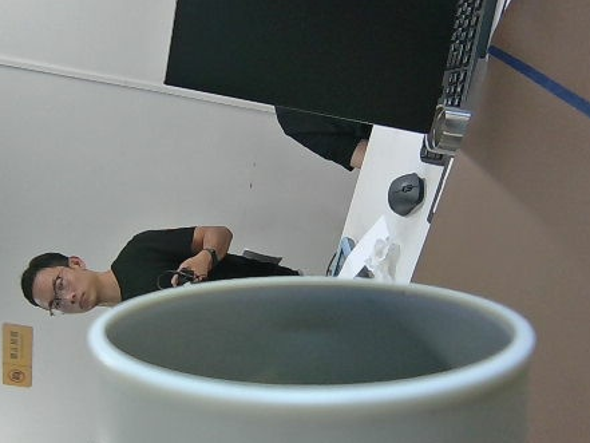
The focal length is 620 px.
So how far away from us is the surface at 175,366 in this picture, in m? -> 0.14 meters
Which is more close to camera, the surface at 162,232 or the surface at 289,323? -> The surface at 289,323
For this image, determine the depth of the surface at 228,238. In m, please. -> 2.13 meters
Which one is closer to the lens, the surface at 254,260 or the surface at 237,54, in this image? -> The surface at 237,54
